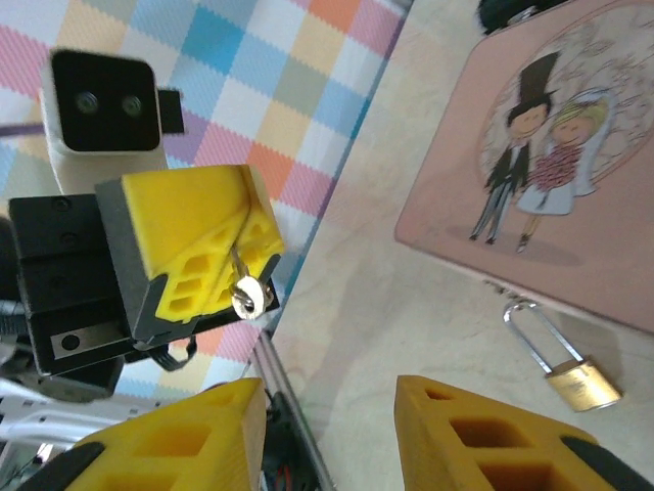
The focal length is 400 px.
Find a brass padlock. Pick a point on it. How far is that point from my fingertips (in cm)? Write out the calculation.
Where the fingertips would meet: at (328, 398), depth ≈ 9.3 cm
Brass padlock: at (577, 378), depth ≈ 23.0 cm
Ahead = object depth - fingertip depth = 23.0 - 9.3 = 13.7 cm
Right of the fingertips ≈ 14.6 cm
Down from the fingertips ≈ 4.1 cm
Straight-line distance = √(ahead² + right² + down²) = √(13.7² + 14.6² + 4.1²) = 20.4 cm
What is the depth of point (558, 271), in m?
0.189
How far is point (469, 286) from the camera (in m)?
0.357
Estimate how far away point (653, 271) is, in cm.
15.4
